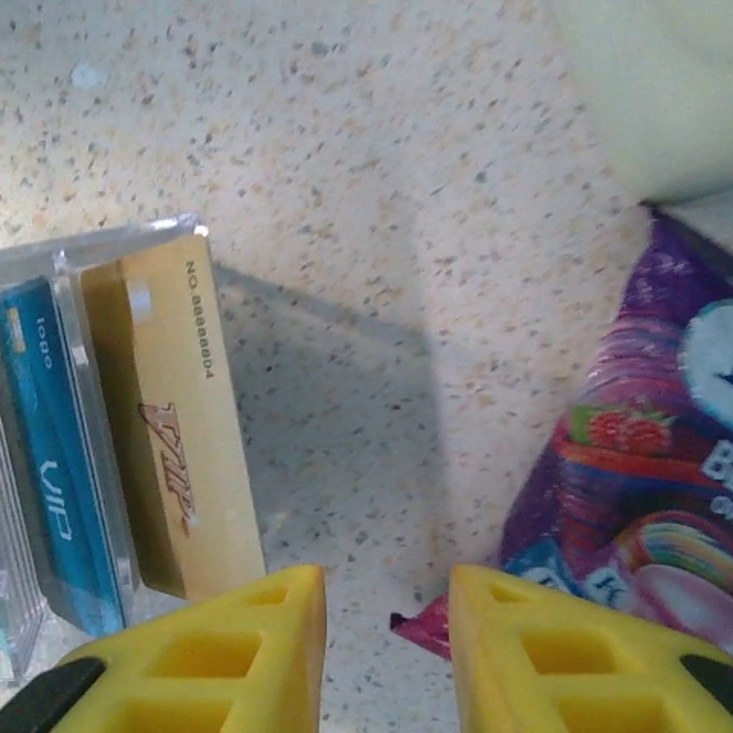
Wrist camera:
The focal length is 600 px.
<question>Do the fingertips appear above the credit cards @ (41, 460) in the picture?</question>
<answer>No.</answer>
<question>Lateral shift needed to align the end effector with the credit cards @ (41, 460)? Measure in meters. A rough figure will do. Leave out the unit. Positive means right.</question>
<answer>-0.09</answer>
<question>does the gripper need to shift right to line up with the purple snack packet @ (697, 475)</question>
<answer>Yes.</answer>
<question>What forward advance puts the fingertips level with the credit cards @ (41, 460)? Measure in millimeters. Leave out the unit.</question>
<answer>57</answer>
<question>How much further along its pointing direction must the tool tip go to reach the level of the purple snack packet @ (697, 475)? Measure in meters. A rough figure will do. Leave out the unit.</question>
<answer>0.07</answer>
